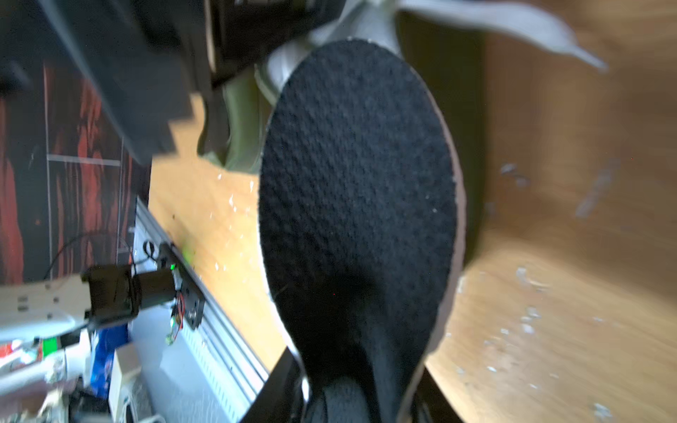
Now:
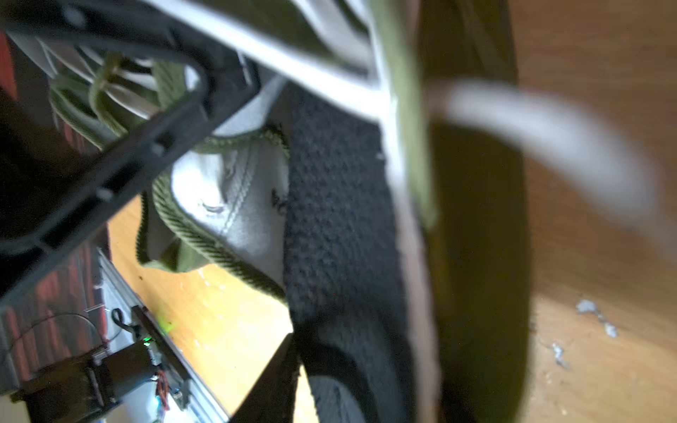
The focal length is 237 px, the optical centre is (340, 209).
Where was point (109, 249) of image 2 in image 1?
[147, 197]
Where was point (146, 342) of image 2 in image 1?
[171, 268]
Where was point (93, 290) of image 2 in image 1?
[126, 232]
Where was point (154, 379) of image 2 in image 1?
[174, 301]
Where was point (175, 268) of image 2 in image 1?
[223, 163]
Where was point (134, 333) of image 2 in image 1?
[160, 264]
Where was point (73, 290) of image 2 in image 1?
[110, 230]
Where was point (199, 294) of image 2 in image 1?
[226, 220]
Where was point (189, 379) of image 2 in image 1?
[204, 301]
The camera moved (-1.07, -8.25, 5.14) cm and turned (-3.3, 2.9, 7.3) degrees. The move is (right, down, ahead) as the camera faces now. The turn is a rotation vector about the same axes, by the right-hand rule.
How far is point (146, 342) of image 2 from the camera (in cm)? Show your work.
Same point in image 1: (171, 268)
Lens distortion: small, but non-square pixels can throw off triangulation
Depth ~ 38.8 cm
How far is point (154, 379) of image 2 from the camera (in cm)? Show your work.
Same point in image 1: (174, 301)
Lens distortion: small, but non-square pixels can throw off triangulation
Depth ~ 38.6 cm
